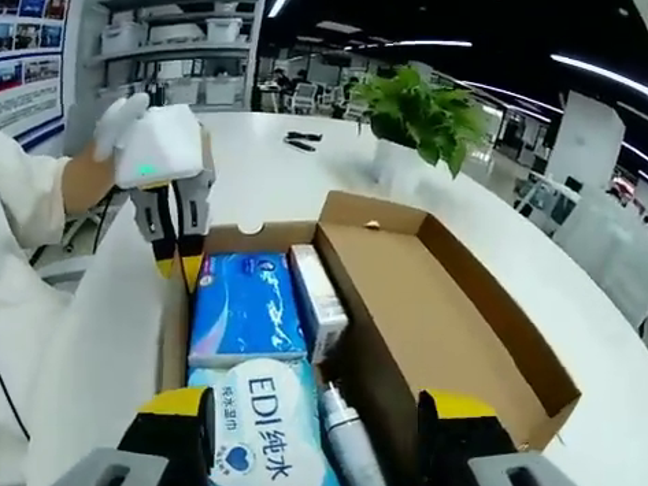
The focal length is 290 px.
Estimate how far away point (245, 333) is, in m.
0.227
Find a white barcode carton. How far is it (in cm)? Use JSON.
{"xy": [325, 318], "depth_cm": 24.3}
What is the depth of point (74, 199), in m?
0.304
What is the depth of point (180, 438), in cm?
6.3
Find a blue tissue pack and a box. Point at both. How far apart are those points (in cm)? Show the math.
Blue tissue pack: pixel (245, 318), depth ≈ 24.0 cm
Box: pixel (437, 325), depth ≈ 23.6 cm
Gap across the image ≈ 16.9 cm
Depth gap = 24.0 - 23.6 = 0.4 cm
Straight-line distance = sqrt(gap across the image^2 + depth gap^2) = sqrt(16.9^2 + 0.4^2) = 16.9 cm
